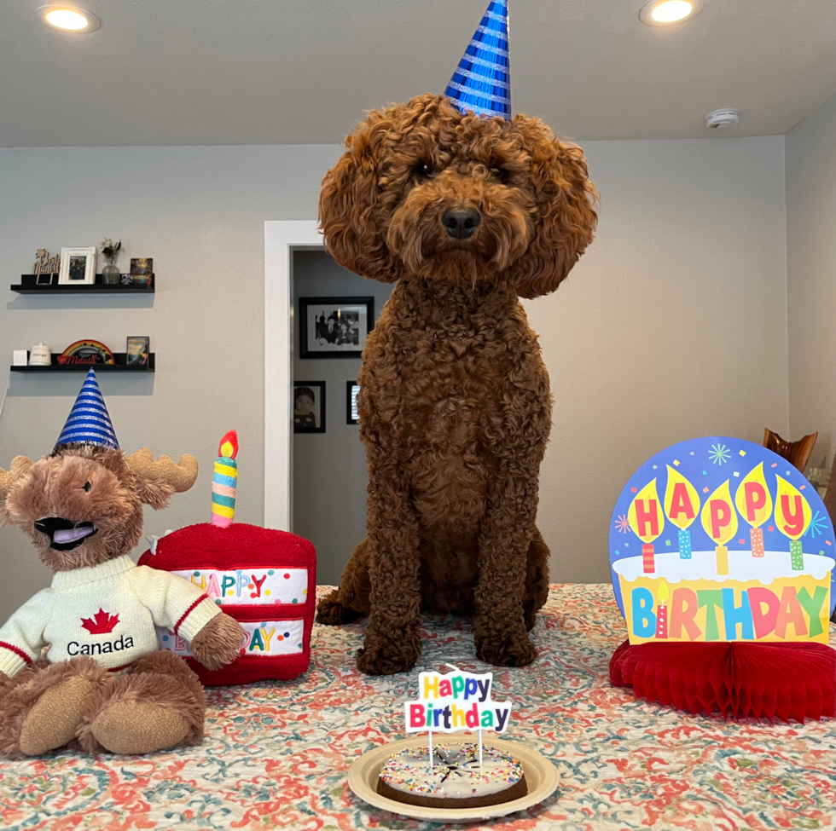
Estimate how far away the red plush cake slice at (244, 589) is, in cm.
112.7
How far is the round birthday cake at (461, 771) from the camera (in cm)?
76.8
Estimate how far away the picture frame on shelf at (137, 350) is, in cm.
336.3
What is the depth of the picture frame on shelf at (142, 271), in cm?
336.1
